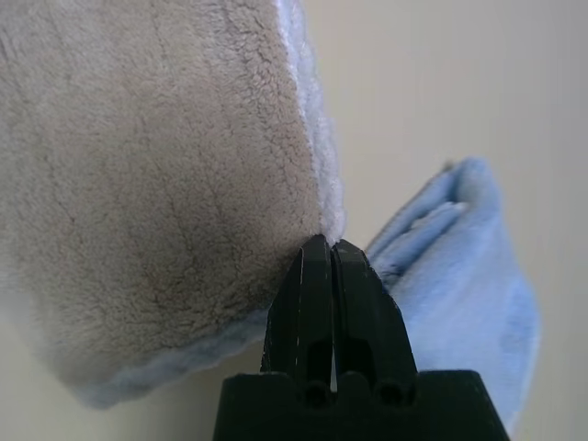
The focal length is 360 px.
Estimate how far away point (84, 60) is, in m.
0.108
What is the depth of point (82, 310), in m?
0.112
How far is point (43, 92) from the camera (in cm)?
10.4
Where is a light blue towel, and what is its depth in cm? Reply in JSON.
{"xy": [442, 257], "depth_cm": 16.0}
